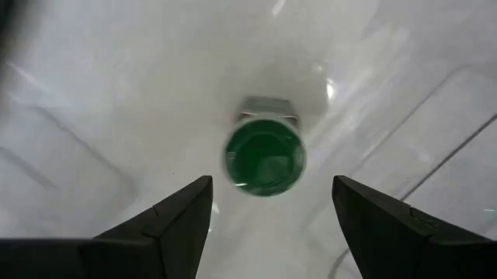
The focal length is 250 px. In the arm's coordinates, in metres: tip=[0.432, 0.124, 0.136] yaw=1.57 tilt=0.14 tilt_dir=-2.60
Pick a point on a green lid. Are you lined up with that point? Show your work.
Green lid: pixel (265, 153)
Going straight down, the gripper lands at: (273, 164)
Error right in the image ≈ -0.004 m
Error up in the image ≈ 0.006 m
Image right, in the arm's axes = (cos(yaw), sin(yaw)) = (cos(1.57), sin(1.57)) = (0.001, 1.000)
Image up, in the arm's axes = (-sin(yaw), cos(yaw)) = (-1.000, 0.001)
Move = error right * image right + error up * image up = -0.004 * (0.001, 1.000) + 0.006 * (-1.000, 0.001) = (-0.006, -0.004) m
Target = tip + move = (0.432, 0.124) + (-0.006, -0.004) = (0.426, 0.120) m
Length of the move = sqrt((-0.006)^2 + (-0.004)^2) = 0.007 m
Lined up (within 0.02 m)? 0.007 < 0.02, so yes
